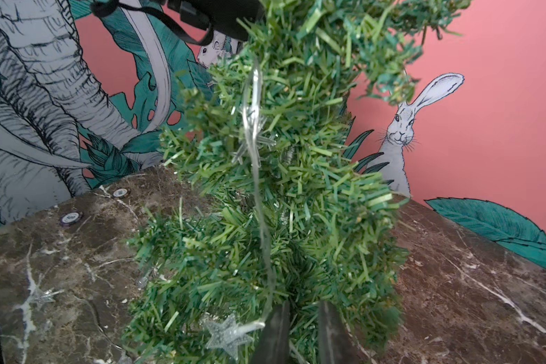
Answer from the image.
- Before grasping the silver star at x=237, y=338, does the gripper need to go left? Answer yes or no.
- yes
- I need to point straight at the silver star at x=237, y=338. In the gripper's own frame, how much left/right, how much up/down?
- 3.8 centimeters left / 5.3 centimeters down
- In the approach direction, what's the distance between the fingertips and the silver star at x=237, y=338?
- roughly 2.3 centimeters
